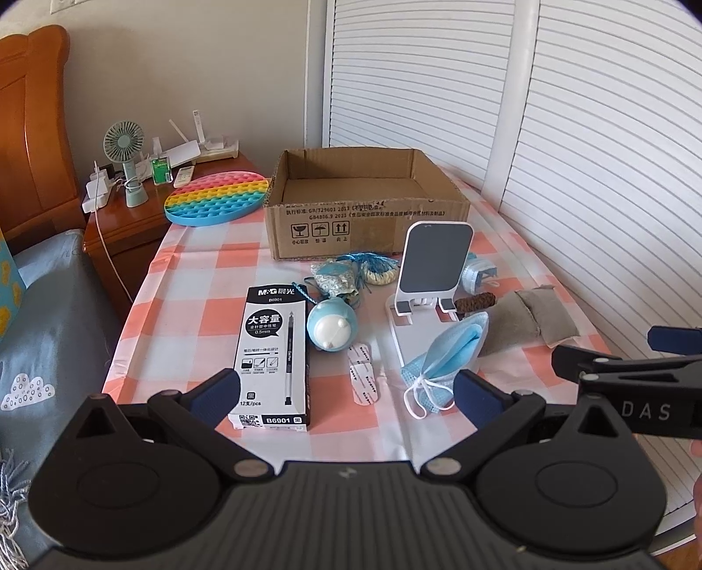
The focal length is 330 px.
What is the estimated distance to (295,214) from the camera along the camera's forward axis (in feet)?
1.200

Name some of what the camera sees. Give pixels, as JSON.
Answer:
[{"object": "wooden headboard", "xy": [31, 127]}]

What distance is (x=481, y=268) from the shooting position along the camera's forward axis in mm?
313

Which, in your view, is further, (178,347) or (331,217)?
(331,217)

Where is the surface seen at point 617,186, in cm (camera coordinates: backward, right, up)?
(-35.1, 41.6, 16.6)

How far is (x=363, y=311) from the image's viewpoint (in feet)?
1.142

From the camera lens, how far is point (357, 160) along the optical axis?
57.1cm

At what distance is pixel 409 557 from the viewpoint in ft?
0.115

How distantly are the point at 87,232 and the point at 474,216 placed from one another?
0.824 meters

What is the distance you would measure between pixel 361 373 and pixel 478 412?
0.181m

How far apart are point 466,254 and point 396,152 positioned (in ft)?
1.168

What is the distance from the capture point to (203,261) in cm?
40.8

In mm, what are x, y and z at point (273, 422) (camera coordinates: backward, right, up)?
(-239, -58, -101)

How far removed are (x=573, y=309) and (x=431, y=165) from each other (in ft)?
1.043

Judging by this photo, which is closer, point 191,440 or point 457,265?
point 191,440

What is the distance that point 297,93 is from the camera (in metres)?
0.992

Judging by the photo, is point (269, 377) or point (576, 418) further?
point (269, 377)

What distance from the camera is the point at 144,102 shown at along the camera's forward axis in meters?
0.728
